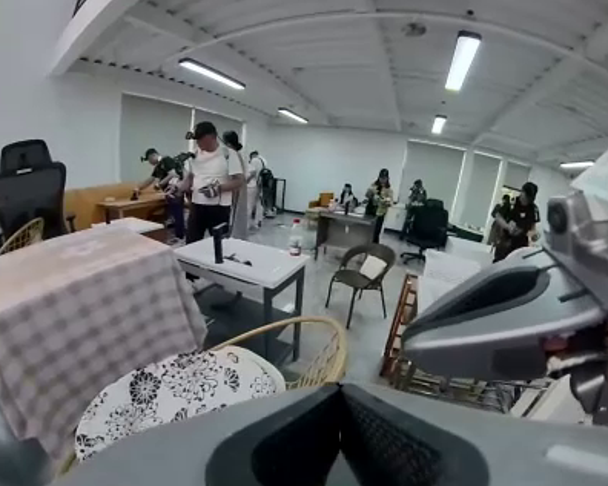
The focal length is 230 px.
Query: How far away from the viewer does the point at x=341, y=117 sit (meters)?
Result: 5.37
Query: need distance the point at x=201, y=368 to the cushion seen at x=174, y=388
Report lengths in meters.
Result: 0.08
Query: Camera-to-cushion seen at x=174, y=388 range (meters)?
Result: 0.44
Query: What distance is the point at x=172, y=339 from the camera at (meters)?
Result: 0.77
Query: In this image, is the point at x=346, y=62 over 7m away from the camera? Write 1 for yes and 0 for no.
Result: 0
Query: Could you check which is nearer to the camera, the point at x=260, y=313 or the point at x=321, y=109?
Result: point at x=260, y=313
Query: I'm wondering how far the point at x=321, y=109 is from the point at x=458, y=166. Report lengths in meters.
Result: 3.50
